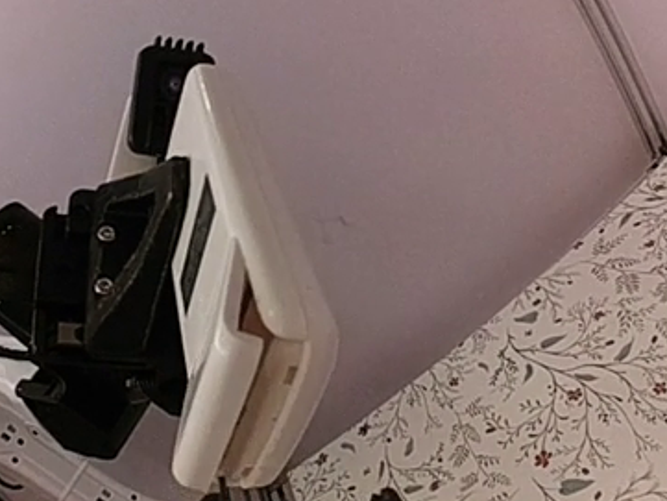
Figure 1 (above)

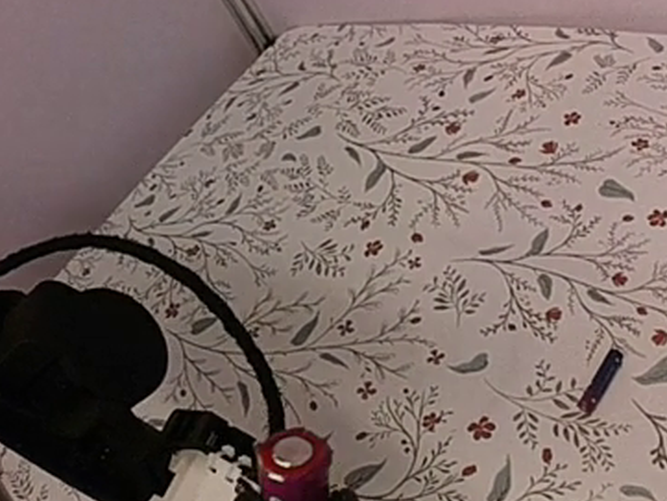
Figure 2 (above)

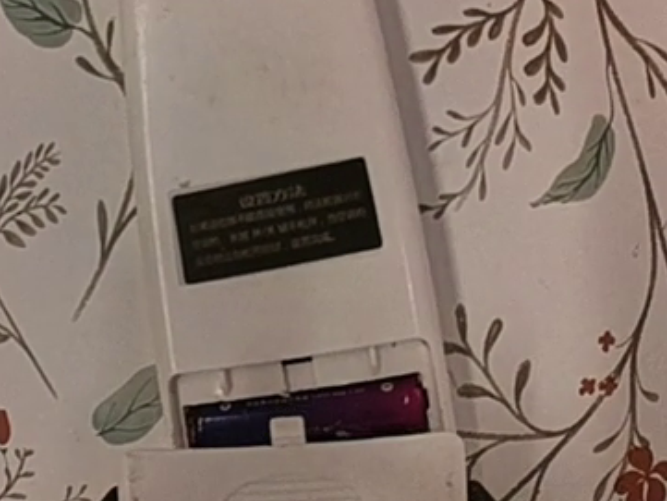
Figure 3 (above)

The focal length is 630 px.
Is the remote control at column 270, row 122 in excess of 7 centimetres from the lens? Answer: yes
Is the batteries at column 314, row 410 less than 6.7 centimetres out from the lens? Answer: no
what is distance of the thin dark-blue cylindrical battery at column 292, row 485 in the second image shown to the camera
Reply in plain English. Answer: It's roughly 8.4 centimetres from the lens.
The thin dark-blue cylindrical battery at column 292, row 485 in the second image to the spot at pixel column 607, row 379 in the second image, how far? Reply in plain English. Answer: Around 33.5 centimetres.
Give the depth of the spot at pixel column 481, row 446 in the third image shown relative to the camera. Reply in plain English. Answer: Roughly 12.7 centimetres.
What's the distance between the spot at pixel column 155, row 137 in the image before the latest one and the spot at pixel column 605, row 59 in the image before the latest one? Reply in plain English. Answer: Around 60.5 centimetres, point to point.
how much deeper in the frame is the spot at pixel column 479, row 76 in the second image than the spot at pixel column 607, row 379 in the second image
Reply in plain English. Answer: 26.1 centimetres more distance.
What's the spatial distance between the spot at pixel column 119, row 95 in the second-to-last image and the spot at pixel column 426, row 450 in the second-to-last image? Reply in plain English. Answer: My estimate is 63.7 centimetres.
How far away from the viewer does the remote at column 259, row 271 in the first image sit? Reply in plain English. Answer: About 12.1 centimetres from the camera.
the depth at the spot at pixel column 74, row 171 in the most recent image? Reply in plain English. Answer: I'd estimate 13.6 centimetres.
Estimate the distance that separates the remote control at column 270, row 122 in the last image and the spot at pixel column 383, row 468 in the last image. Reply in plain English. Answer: The distance is about 6.6 centimetres.
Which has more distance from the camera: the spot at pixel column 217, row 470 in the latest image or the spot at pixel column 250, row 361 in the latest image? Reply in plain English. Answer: The spot at pixel column 250, row 361 in the latest image is more distant.
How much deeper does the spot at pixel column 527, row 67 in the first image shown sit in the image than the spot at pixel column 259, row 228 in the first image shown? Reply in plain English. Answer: 62.9 centimetres, approximately.
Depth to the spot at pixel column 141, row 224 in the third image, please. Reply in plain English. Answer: I'd say 11.6 centimetres.
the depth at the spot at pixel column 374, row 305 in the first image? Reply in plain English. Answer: About 78.5 centimetres from the camera.
